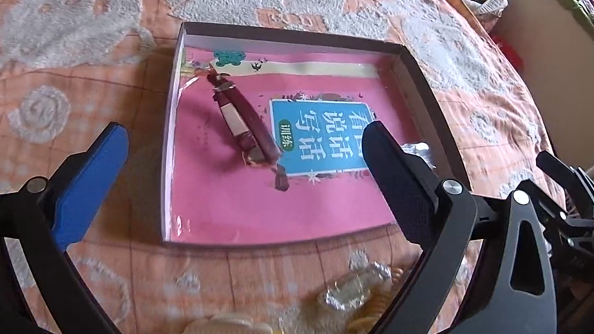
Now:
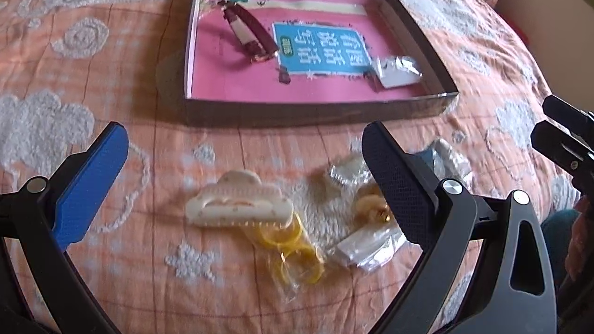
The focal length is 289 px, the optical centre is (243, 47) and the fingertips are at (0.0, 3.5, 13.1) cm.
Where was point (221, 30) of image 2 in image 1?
[207, 110]
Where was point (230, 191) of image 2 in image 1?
[218, 332]
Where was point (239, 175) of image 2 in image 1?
[228, 323]
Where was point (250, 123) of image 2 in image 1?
[240, 248]
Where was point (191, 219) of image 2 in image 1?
out of view
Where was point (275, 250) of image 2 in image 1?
out of view
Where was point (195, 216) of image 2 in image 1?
out of view
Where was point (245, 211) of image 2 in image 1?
out of view
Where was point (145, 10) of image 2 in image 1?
[113, 80]
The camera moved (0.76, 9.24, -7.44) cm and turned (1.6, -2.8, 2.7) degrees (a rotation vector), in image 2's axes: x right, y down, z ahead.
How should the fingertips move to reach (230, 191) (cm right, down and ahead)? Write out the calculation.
In image 1: (218, 332)
Lens distortion: too large to triangulate
Estimated depth ≈ 19.1 cm
Right of the camera ≈ -0.9 cm
Down from the camera ≈ 10.5 cm
From the fingertips = (right, down, depth) − fingertips = (-0.9, 10.5, 19.1) − (0.0, 3.5, 13.1) = (-0.9, 7.0, 6.0) cm
Between the fingers? no
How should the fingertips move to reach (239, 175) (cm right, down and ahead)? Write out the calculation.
In image 1: (228, 323)
Lens distortion: too large to triangulate
Estimated depth ≈ 19.3 cm
Right of the camera ≈ -0.3 cm
Down from the camera ≈ 9.2 cm
From the fingertips = (right, down, depth) − fingertips = (-0.3, 9.2, 19.3) − (0.0, 3.5, 13.1) = (-0.3, 5.7, 6.2) cm
Between the fingers? no
